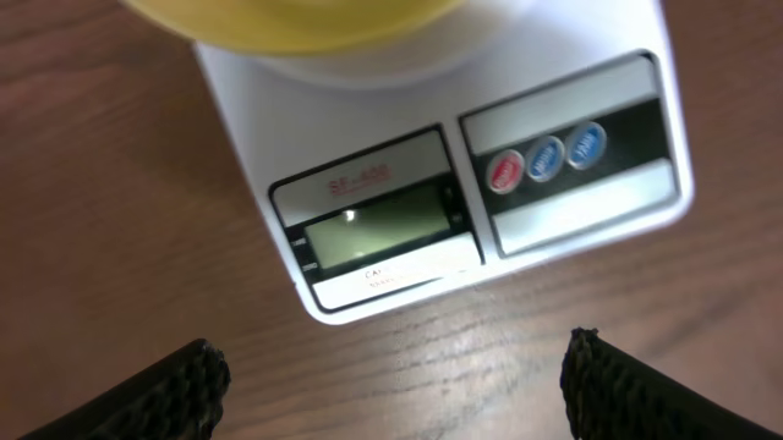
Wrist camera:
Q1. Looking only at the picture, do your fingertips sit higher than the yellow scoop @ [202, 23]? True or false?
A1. False.

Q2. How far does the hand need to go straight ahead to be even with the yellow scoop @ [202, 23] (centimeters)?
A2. About 2.7cm along the axis.

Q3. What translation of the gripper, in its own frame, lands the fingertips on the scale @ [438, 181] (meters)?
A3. It's 0.016m right, 0.022m up and 0.064m forward.

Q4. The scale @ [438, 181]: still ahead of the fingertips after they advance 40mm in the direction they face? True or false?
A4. true

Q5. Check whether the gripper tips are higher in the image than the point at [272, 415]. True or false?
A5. True.

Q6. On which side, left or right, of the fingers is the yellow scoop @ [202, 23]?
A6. For the yellow scoop @ [202, 23], it's left.

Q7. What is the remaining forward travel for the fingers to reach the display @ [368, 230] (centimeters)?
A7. About 6.2cm.

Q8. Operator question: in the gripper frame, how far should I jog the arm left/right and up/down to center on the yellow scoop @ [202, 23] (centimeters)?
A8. Move the gripper 4.2cm left and 7.3cm up.

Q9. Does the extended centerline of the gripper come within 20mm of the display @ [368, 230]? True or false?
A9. true

